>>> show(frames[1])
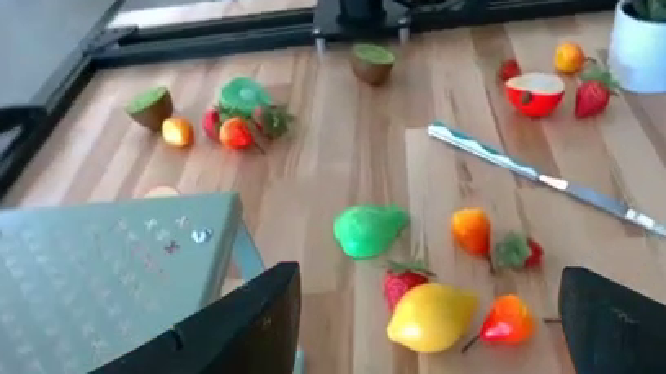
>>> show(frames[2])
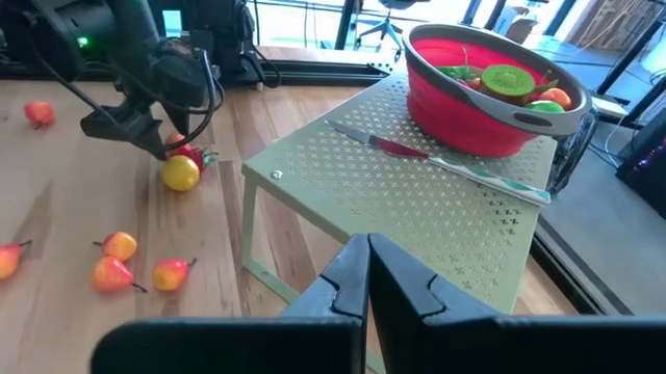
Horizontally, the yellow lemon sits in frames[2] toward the left.
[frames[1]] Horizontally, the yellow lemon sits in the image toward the right.
